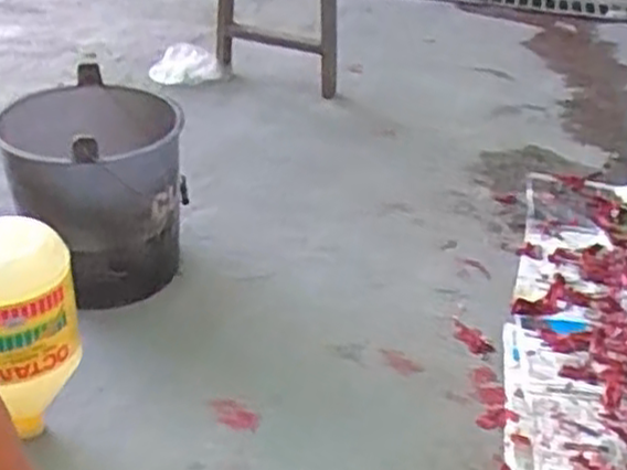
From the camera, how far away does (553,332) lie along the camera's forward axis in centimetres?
133.3

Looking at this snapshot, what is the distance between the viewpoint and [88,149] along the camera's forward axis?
1204mm

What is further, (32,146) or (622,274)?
(622,274)

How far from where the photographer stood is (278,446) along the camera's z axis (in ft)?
3.69

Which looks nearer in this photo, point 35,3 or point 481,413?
point 481,413

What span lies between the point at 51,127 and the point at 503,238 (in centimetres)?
83.9

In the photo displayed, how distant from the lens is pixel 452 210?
166.8cm

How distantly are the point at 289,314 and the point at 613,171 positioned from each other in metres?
0.90

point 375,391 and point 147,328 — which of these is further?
point 147,328

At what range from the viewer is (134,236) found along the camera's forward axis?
1355mm

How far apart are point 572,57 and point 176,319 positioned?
1.44 meters

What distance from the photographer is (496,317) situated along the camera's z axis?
53.92 inches

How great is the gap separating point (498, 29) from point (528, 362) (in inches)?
63.90

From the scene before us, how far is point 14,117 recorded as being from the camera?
1.31 meters

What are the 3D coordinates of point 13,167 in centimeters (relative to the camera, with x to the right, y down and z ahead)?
(-47.3, -10.7, 131.9)

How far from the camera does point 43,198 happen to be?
51.34 inches

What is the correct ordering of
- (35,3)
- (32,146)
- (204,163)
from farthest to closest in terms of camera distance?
(35,3) > (204,163) > (32,146)

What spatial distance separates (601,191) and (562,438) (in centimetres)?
76.7

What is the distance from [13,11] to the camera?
8.918ft

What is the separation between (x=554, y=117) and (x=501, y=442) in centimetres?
120.1

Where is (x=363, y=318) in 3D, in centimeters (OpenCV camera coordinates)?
(8.4, 13.9, 137.4)

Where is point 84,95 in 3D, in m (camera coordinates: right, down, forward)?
(-0.378, -0.231, 1.376)

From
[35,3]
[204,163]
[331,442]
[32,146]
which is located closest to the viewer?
[331,442]
